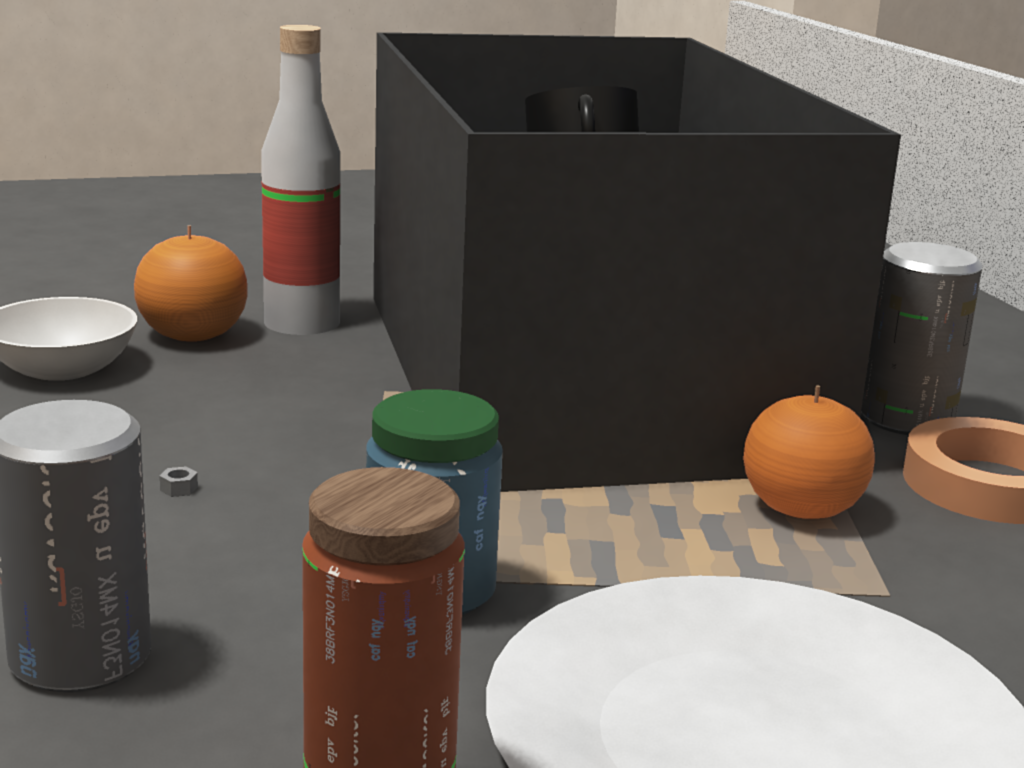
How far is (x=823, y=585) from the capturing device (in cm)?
79.8

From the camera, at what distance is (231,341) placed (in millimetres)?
1115

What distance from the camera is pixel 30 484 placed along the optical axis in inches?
24.74

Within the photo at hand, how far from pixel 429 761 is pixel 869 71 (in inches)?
43.18

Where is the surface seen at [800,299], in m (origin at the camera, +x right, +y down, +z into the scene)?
(0.175, -0.051, 0.884)

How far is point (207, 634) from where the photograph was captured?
72.3 centimetres

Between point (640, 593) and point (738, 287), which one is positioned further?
point (738, 287)

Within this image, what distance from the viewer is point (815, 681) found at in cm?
70.2

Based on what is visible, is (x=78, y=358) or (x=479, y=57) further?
(x=479, y=57)

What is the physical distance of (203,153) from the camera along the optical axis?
3694 millimetres

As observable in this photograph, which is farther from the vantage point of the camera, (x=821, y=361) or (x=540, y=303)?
(x=821, y=361)

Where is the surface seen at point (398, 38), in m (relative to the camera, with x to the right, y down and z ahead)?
(-0.089, -0.272, 1.147)

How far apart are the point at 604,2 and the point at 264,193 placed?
324.4cm

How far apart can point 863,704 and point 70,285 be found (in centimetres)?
79.4

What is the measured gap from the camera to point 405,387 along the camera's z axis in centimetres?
104.3

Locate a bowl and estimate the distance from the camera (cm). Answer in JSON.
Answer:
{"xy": [63, 330], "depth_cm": 107.8}

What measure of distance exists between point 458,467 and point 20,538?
0.672 ft

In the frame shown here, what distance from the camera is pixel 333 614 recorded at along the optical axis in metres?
0.538

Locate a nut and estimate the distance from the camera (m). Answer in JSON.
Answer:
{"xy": [178, 481], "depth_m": 0.860}
